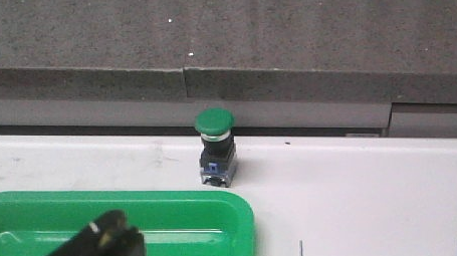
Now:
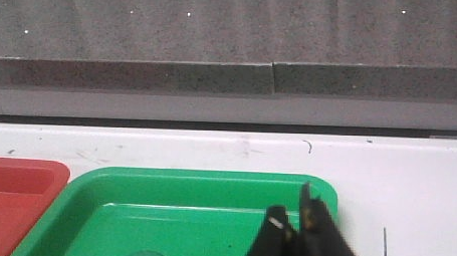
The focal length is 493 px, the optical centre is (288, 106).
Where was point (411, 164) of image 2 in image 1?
[327, 167]
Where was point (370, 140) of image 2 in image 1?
[287, 141]
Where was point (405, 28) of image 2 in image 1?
[321, 23]
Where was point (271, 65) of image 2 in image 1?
[182, 71]
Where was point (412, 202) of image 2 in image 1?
[328, 210]
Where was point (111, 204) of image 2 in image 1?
[9, 232]
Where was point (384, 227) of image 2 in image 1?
[300, 240]
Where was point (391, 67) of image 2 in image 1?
[306, 72]
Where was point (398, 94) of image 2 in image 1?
[314, 98]
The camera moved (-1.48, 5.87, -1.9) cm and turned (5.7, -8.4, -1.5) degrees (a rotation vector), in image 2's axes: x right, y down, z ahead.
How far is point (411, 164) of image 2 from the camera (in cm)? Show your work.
Match in image 1: (327, 167)
Lens distortion: small
Corrected for the turn = (327, 167) rotated by (-5.7, 8.4, 1.5) degrees = (400, 222)
Parallax in y = 222 - 164 = 58 px
Pixels from centre = 222 - 106 = 116 px
Depth = (focal length * move down - pixels from centre * move ahead) / parallax = (493 * 5.87 - 116 * (-1.9)) / 58 = (2893.91 - (-220.4)) / 58 = 3114.31 / 58 = 53.7 cm
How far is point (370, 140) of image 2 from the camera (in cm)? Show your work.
Match in image 1: (287, 141)
Lens distortion: small
Corrected for the turn = (287, 141) rotated by (-5.7, 8.4, 1.5) degrees = (359, 192)
Parallax in y = 192 - 140 = 52 px
Pixels from centre = 192 - 106 = 86 px
Depth = (focal length * move down - pixels from centre * move ahead) / parallax = (493 * 5.87 - 86 * (-1.9)) / 52 = (2893.91 - (-163.4)) / 52 = 3057.31 / 52 = 58.8 cm
